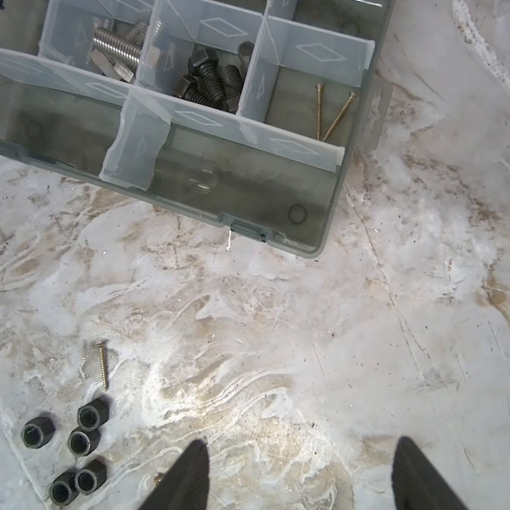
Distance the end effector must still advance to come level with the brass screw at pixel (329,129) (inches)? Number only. 8.4
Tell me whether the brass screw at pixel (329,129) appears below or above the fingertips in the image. above
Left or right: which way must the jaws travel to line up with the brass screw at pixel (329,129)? right
